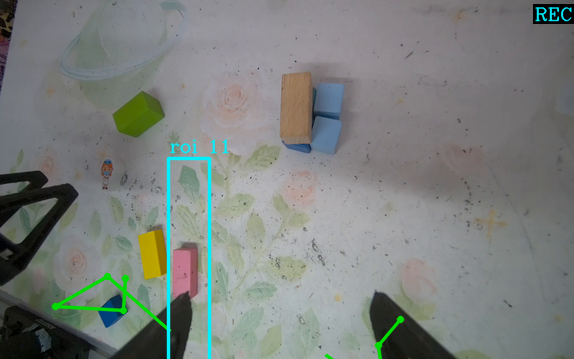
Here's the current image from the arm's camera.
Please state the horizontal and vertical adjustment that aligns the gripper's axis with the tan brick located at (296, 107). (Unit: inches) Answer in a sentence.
Centering the claw on the tan brick located at (296, 107) means moving it 0.7 in right and 2.6 in up.
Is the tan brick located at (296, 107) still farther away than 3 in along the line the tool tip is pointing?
Yes.
